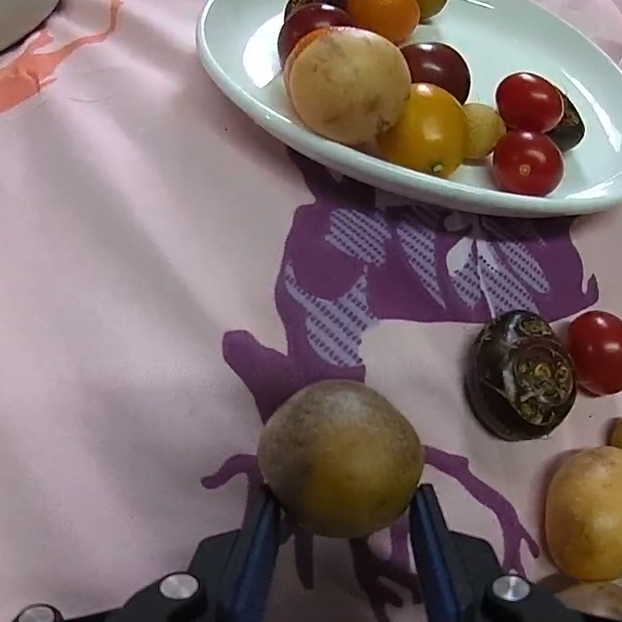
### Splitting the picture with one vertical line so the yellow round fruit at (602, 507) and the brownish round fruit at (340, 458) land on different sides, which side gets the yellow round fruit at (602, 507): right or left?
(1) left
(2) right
2

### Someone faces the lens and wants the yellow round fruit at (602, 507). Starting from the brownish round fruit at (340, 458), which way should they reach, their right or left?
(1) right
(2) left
2

